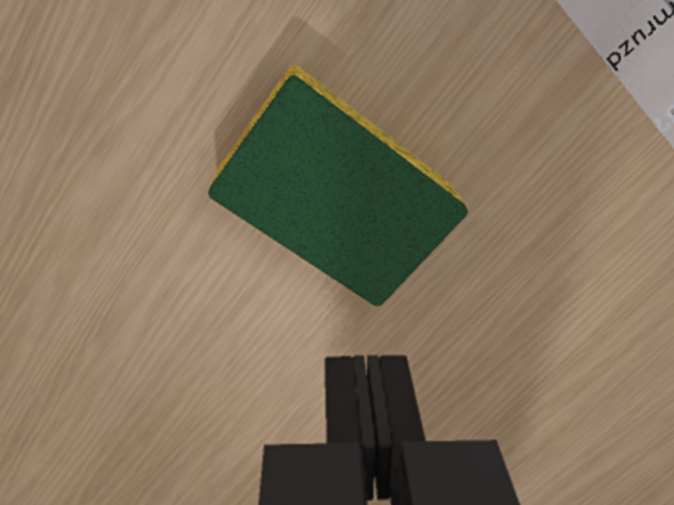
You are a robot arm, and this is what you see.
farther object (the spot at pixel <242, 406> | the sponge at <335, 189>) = spot at pixel <242, 406>
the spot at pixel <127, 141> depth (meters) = 0.245
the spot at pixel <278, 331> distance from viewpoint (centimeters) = 29.1
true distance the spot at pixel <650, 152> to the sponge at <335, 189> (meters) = 0.135
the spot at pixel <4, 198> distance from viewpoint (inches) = 10.0
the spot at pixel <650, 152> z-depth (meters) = 0.258
